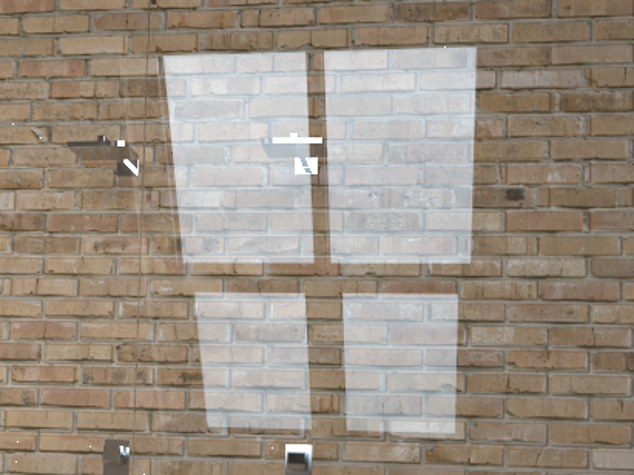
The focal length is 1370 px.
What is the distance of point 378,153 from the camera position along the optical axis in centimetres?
363

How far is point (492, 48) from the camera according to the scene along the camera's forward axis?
12.0 feet

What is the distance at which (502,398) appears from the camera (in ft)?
11.4

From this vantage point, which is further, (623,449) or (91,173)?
(91,173)

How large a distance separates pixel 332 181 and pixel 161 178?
458 millimetres

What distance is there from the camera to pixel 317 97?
367 centimetres

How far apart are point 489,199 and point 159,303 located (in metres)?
0.89

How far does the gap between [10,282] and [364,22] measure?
3.85 ft

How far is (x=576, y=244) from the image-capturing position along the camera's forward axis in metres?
3.54

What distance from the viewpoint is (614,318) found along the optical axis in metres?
3.50

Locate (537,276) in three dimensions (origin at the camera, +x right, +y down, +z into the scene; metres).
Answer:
(0.55, 0.10, 3.53)

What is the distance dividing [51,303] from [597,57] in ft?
5.08

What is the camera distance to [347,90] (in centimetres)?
367

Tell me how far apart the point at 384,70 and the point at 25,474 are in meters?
1.43

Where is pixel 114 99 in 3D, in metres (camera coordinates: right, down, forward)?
(-0.55, -0.37, 3.72)

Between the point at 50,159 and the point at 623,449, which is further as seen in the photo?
the point at 50,159

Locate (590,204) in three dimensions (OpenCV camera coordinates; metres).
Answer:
(0.68, -0.08, 3.56)

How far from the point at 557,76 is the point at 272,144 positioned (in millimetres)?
745

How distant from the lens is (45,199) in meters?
3.69

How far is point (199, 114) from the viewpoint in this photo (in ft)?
12.1
